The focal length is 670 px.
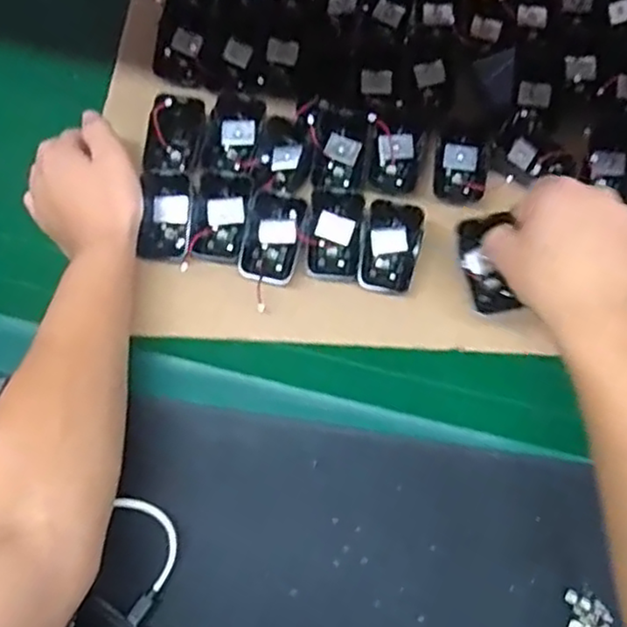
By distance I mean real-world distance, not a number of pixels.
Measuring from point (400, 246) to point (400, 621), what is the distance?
0.27 m

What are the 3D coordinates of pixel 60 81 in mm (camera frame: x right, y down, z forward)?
(-340, -313, 919)

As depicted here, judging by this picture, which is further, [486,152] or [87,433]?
[486,152]

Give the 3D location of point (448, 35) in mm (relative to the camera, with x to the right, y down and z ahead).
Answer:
(122, -252, 598)

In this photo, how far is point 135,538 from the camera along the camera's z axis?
0.43 metres

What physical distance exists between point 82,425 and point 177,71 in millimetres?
344

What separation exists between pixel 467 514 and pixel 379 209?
23.4 cm

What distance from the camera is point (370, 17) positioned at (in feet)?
2.03

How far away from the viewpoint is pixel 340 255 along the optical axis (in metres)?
0.53

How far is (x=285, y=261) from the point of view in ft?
1.75

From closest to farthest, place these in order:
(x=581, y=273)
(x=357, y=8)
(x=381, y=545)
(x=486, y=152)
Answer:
1. (x=581, y=273)
2. (x=381, y=545)
3. (x=486, y=152)
4. (x=357, y=8)

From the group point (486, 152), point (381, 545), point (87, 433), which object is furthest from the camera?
point (486, 152)

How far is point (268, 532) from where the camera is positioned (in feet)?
1.50

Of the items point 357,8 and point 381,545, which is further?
point 357,8

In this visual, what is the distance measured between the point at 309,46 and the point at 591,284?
37.2 cm

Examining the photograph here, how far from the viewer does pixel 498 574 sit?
1.445ft

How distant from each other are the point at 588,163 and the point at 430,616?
0.37 m

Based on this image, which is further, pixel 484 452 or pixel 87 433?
pixel 484 452

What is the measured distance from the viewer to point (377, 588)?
0.44 meters

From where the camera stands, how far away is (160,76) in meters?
0.60

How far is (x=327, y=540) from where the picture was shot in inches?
17.86

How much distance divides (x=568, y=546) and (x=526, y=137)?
329 mm

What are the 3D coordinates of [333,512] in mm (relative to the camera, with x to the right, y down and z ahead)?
(14, 136, 458)
